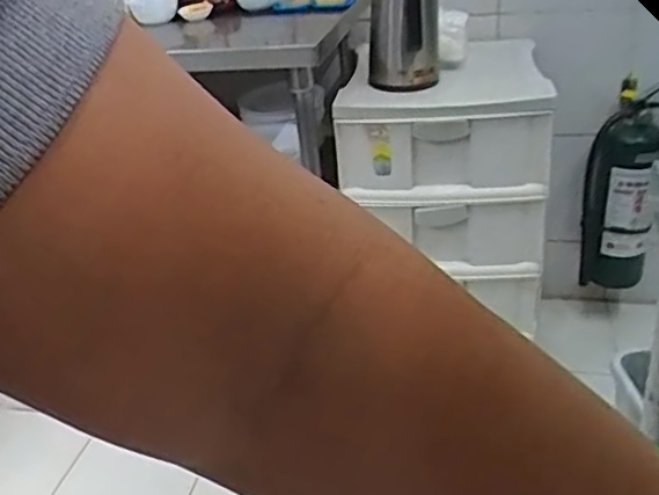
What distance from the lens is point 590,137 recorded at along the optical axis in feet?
5.889

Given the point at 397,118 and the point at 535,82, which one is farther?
the point at 535,82

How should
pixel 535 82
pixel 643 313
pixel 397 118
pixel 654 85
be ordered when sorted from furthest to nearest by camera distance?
pixel 643 313 > pixel 654 85 > pixel 535 82 > pixel 397 118

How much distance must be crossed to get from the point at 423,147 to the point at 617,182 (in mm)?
615

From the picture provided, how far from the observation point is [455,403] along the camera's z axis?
7.01 inches

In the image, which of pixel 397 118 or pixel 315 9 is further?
pixel 315 9

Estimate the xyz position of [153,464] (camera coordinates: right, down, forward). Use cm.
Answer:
(-36.7, 45.1, 145.3)

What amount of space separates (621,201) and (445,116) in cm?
66.6

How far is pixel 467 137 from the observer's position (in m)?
1.350

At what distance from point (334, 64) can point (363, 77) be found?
227 millimetres

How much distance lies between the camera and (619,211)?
1741 millimetres

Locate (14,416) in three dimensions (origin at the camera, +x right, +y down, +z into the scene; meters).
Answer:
(-0.765, 0.410, 1.684)

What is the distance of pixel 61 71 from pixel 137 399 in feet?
0.249

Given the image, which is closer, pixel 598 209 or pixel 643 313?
pixel 598 209

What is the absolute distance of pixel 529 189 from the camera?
1.375 meters

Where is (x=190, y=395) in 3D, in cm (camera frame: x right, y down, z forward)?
(-3.3, 3.5, 16.6)

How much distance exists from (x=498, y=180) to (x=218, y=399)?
50.23 inches

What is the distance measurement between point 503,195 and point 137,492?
3.188 feet

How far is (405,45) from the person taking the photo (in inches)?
52.90

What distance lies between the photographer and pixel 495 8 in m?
1.785

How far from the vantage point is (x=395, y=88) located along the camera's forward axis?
4.790 feet

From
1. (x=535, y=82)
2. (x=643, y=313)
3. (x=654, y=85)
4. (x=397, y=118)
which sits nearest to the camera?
(x=397, y=118)

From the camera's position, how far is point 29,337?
0.477ft
